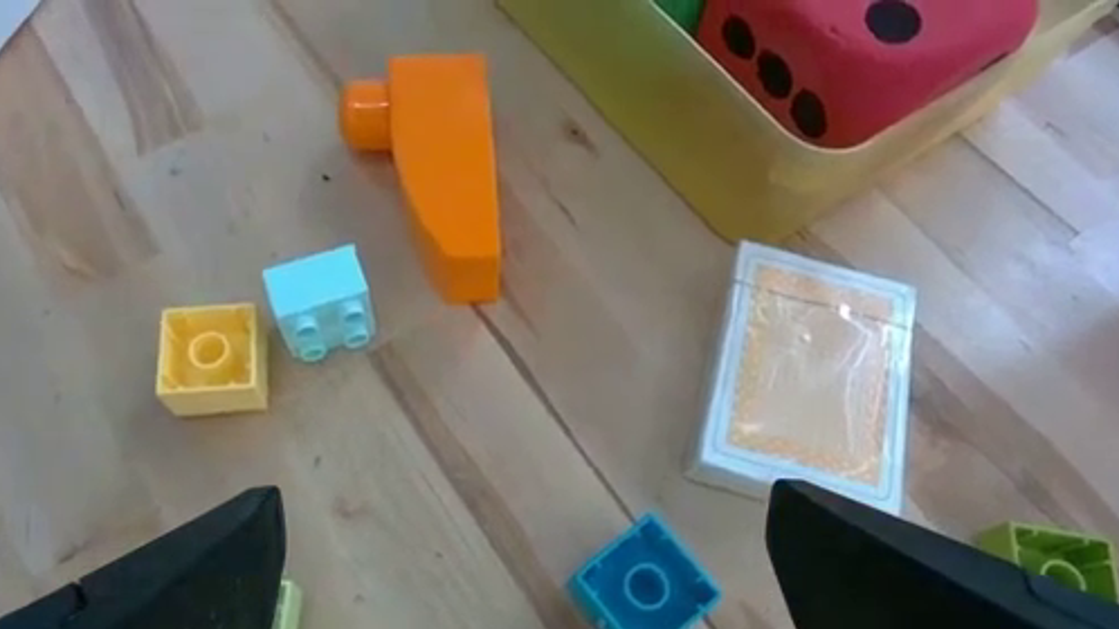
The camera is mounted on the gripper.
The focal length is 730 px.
[request] Would a leftward swipe starting at the orange block at (416, 115), as seen by the camera, head toward the blue block at (641, 587)?
[reply] No.
[request] Imagine showing someone this image flipped left-to-right; which object would they see farther left, the yellow block at (212, 380) or the orange block at (416, 115)?
[reply] The orange block.
[request] If a laser pointer held at the yellow block at (212, 380) put its dot on the blue block at (641, 587), in which direction across the image was it shining, left or right?
[reply] Right.
